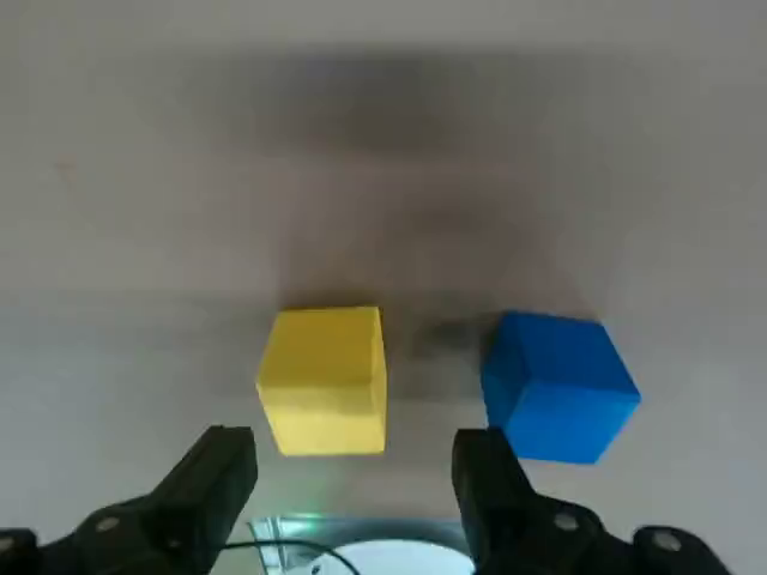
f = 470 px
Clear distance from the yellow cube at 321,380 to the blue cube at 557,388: 4.8 centimetres
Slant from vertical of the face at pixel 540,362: 1 degree
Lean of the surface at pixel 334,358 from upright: 0 degrees
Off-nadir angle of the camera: 35 degrees
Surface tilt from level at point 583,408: 2 degrees
